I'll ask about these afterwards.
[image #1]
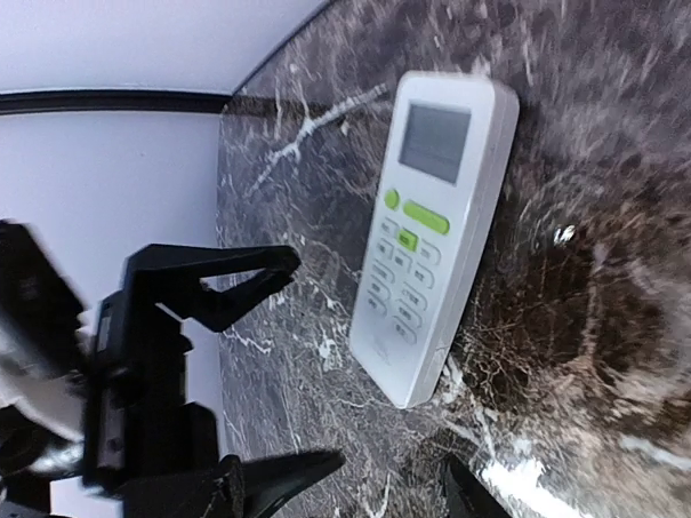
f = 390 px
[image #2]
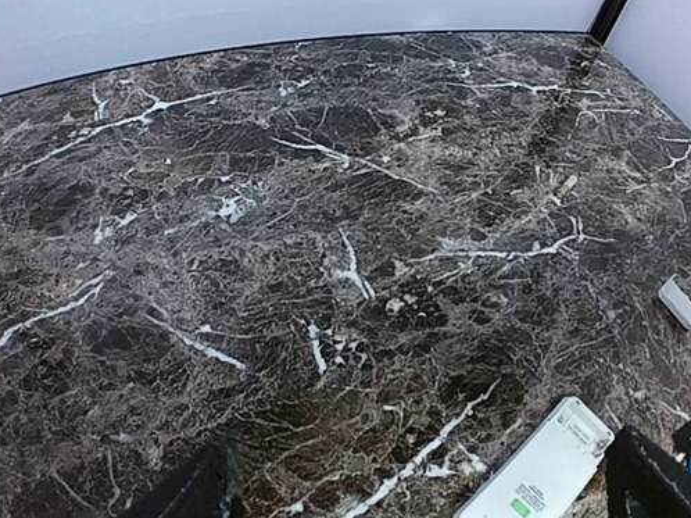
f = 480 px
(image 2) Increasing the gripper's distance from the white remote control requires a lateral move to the left.
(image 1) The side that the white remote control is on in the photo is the right.
